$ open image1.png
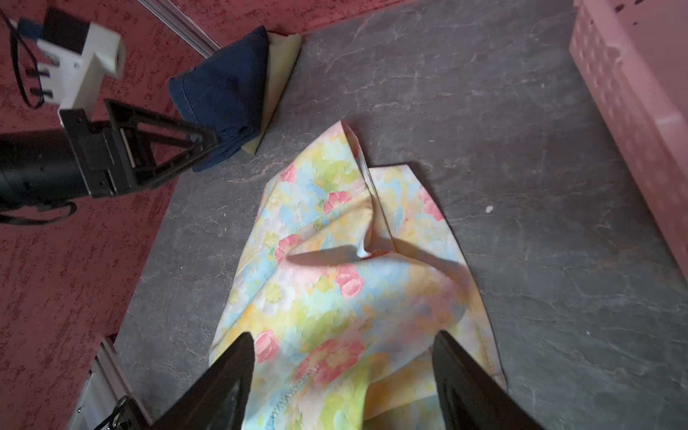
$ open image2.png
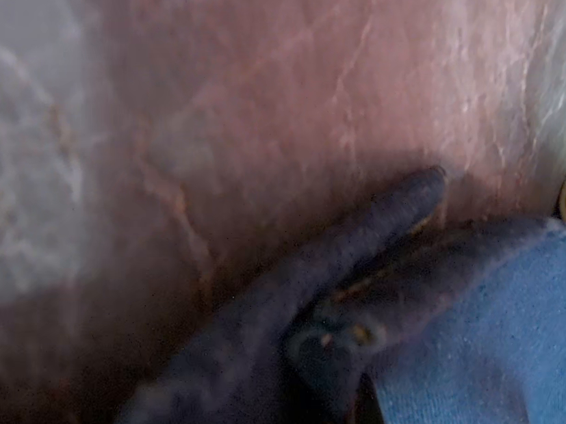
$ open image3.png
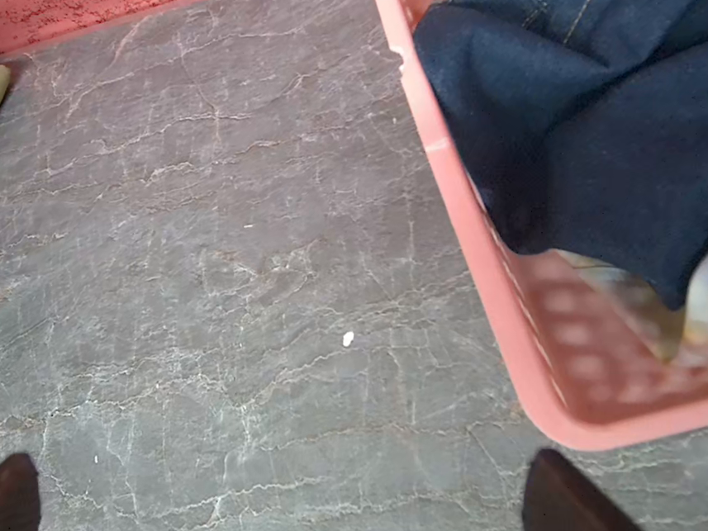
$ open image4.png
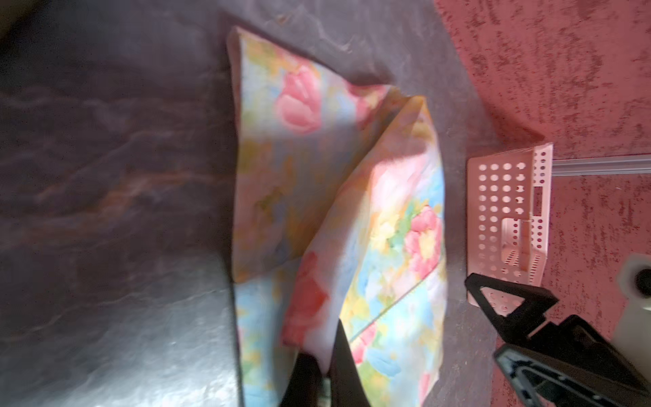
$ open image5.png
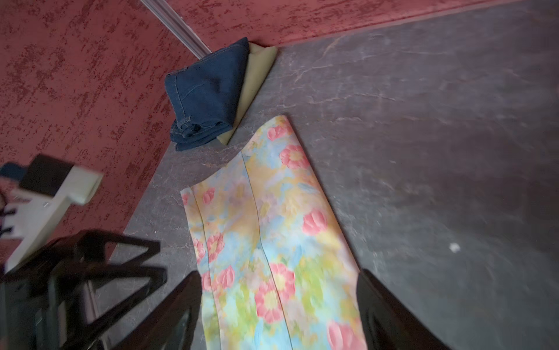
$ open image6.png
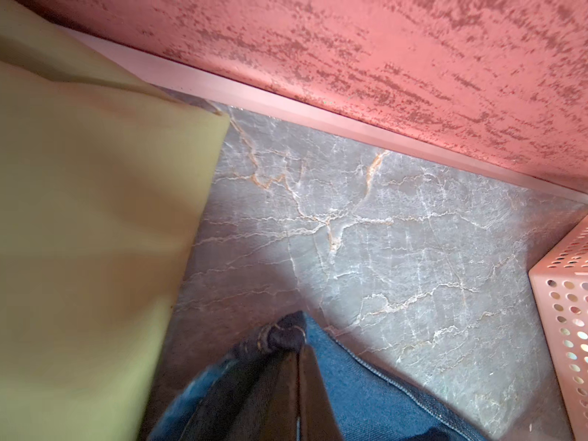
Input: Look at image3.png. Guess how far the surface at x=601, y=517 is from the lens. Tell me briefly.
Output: Around 3.5in.
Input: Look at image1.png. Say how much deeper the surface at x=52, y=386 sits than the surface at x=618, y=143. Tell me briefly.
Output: Around 12.7in, I think.
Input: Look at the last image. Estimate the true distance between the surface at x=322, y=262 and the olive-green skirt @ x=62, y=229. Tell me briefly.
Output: Close to 5.8in.
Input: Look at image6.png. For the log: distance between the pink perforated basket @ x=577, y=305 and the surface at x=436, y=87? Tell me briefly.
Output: 12.2in
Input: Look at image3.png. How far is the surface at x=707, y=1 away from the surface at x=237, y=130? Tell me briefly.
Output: ~10.8in
